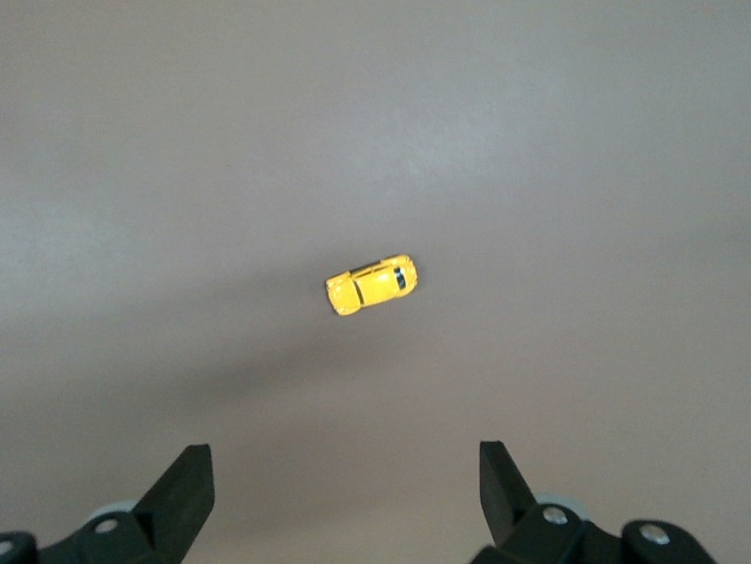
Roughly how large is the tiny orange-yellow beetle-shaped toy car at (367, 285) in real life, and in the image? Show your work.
True span ≈ 11.0 cm
Edges: (328, 299), (416, 269)
Span in pixels = √((416 - 328)² + (299 - 269)²) = 93 px
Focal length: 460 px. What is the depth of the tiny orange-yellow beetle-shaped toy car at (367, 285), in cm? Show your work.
Distance from the camera = focal length × true span / span in pixels = 460 × 11.0 / 93 = 54.4 cm
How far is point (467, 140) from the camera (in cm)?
52.6
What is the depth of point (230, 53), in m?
0.508
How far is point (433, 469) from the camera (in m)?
0.599
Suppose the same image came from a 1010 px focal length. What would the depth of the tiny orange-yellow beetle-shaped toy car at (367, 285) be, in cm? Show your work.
Distance from the camera = focal length × true span / span in pixels = 1010 × 11.0 / 93 = 119.5 cm
